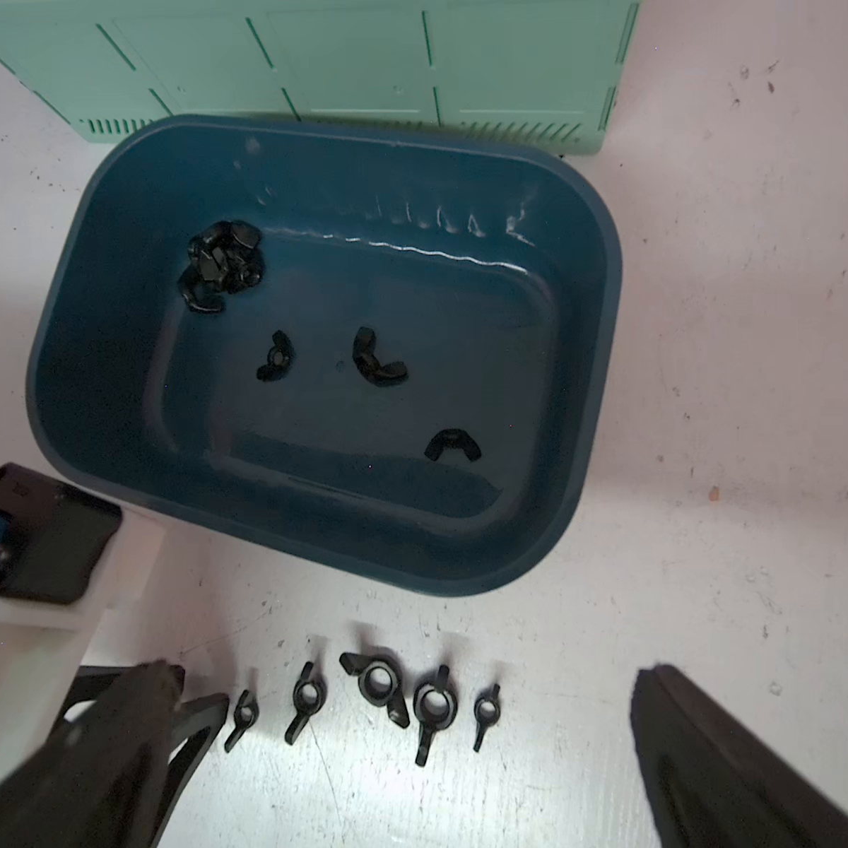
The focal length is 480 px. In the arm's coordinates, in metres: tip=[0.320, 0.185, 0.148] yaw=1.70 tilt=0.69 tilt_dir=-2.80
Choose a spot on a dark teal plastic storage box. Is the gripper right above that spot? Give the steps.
Dark teal plastic storage box: pixel (596, 242)
Where the gripper would land: (465, 599)
Error right in the picture ≈ 0.058 m
Error up in the picture ≈ 0.133 m
Picture right, in the arm's axes = (cos(yaw), sin(yaw)) = (cos(1.70), sin(1.70)) = (-0.129, 0.992)
Picture up, in the arm's axes = (-sin(yaw), cos(yaw)) = (-0.992, -0.129)
Move = error right × picture right + error up × picture up = 0.058 × (-0.129, 0.992) + 0.133 × (-0.992, -0.129) = (-0.139, 0.040) m
Target = tip + move = (0.320, 0.185) + (-0.139, 0.040) = (0.181, 0.225) m
Distance to move = √((-0.139)² + 0.040²) = 0.145 m
Lined up (within 0.02 m)? 0.145 ≥ 0.02, so no
